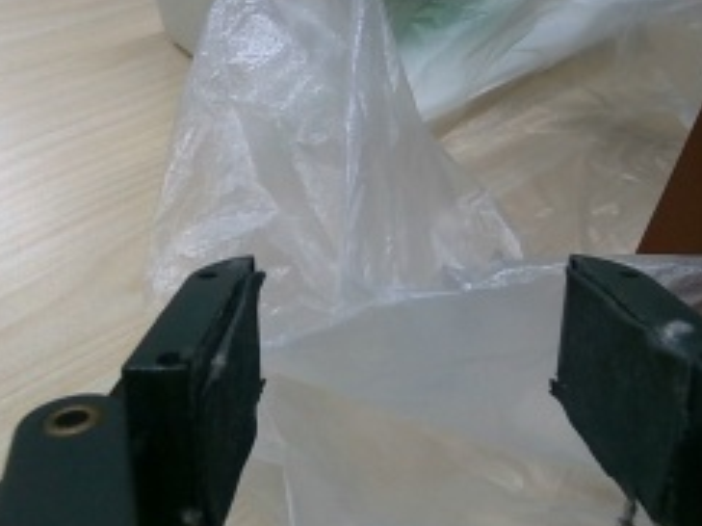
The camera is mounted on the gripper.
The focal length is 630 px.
**Question:** What is the distance between the point at (625, 351) and the point at (382, 504), measured point to point?
1: 126 millimeters 2: 77 millimeters
**Answer:** 1

**Question:** What is the distance between the point at (96, 33) and the point at (567, 140), measured point to point?
1: 500 millimeters 2: 844 millimeters 3: 296 millimeters
**Answer:** 3

**Question:** What is the distance between the point at (414, 458) and the point at (137, 163), measured point to point?
1: 901 millimeters 2: 421 millimeters 3: 197 millimeters
**Answer:** 3

**Question:** Which of the point at (96, 33) and the point at (567, 140) is at the greater distance from the camera?
1: the point at (96, 33) 2: the point at (567, 140)
**Answer:** 1

**Question:** Given 300 millimeters, is the point at (382, 504) nearer the camera than that?
1: No 2: Yes
**Answer:** 2

**Question:** Can you tell if the point at (137, 163) is closer to the camera than the point at (414, 458)?
1: No 2: Yes
**Answer:** 1

**Question:** Estimate how far from the lens the point at (625, 351) is.
1: 84 millimeters 2: 183 millimeters 3: 38 millimeters 4: 401 millimeters
**Answer:** 1

